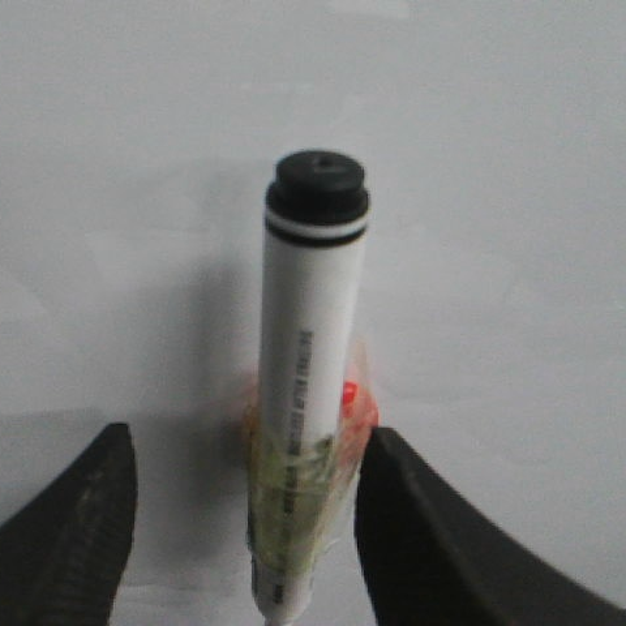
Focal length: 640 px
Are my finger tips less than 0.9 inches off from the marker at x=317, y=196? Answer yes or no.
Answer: No
